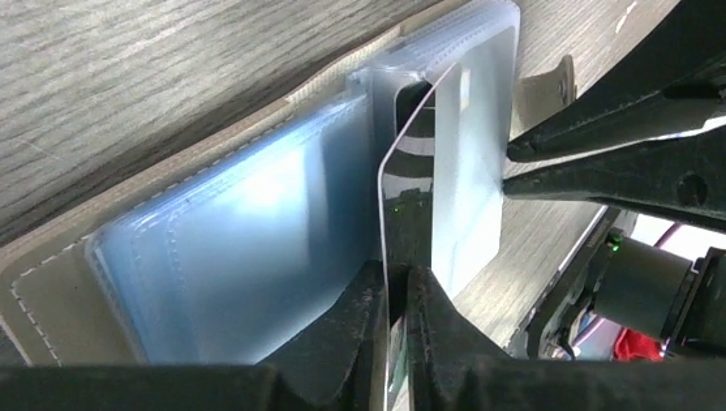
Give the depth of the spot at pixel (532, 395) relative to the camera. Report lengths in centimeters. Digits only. 3.2
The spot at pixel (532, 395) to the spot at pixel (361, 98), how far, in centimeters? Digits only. 10.1
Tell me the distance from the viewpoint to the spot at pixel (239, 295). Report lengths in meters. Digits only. 0.115
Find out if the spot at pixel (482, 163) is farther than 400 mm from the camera no
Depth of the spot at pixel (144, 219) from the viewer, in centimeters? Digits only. 9.6
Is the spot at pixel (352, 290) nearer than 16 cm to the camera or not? yes
